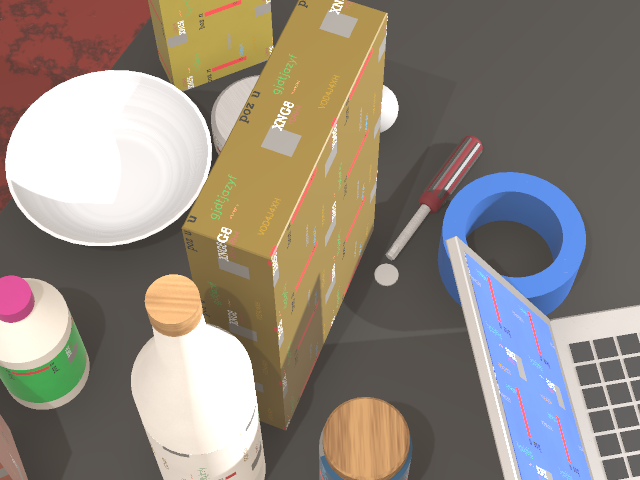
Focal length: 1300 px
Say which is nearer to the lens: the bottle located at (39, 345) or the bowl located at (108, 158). The bottle.
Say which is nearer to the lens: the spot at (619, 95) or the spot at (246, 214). The spot at (246, 214).
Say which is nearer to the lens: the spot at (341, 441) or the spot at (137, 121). The spot at (341, 441).
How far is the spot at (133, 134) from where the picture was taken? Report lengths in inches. 44 inches.
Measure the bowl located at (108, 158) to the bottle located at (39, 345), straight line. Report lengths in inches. 9 inches.
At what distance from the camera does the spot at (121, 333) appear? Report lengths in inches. 40 inches.
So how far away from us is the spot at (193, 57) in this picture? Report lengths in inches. 43 inches.
